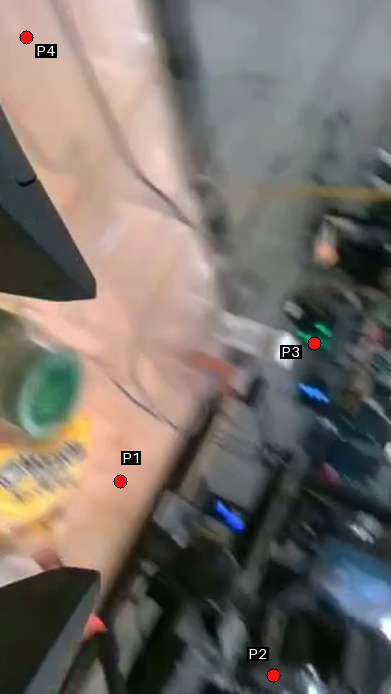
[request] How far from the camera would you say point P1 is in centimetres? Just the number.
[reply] 58.1
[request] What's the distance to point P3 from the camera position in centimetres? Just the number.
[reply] 494.7
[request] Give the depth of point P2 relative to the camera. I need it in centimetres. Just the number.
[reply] 43.9
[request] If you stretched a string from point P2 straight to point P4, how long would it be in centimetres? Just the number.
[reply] 54.9
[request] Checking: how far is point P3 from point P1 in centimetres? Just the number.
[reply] 456.1
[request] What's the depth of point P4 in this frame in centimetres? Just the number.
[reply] 27.1
